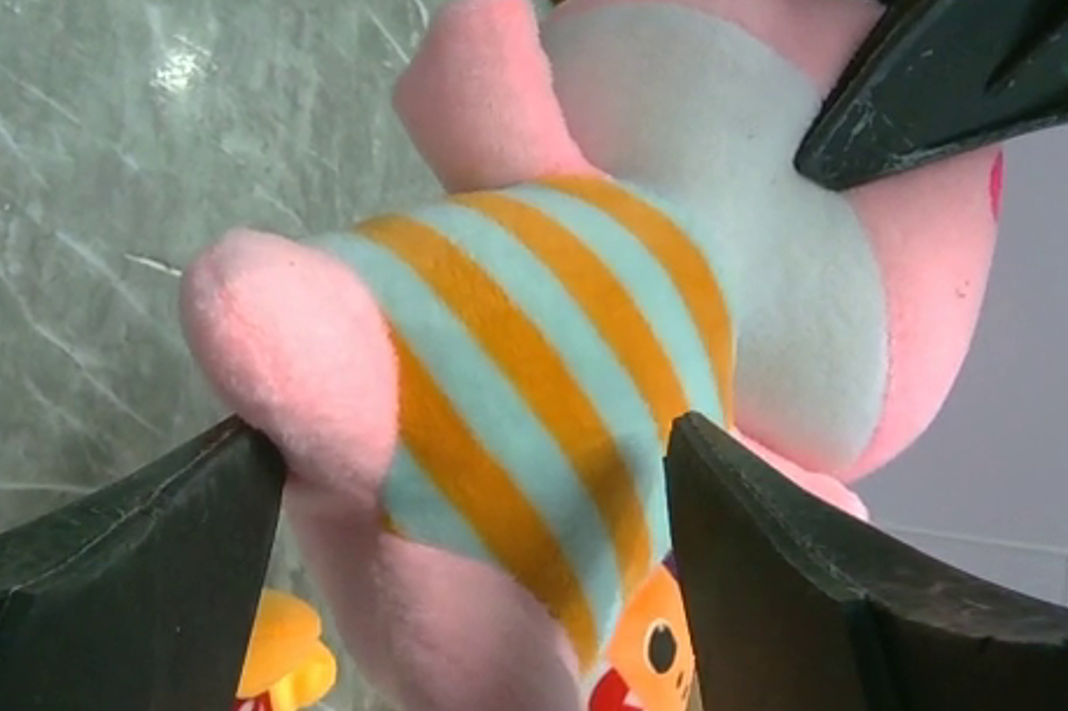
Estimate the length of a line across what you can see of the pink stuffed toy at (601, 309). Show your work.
Actual size ≈ 13.5 cm
Edge pixels: (323, 590), (842, 67)
Size in pixels = √((842 - 323)² + (590 - 67)²) = 737 px
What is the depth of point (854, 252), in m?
0.177
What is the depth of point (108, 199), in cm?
30.7
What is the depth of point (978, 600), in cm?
7.3
